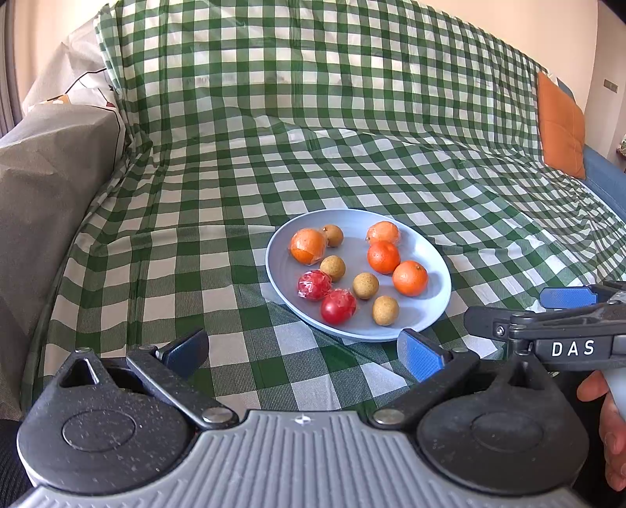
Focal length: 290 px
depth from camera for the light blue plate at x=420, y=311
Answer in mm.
271 mm
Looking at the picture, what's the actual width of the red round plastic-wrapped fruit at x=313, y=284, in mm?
30 mm
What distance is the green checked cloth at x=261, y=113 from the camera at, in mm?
574 mm
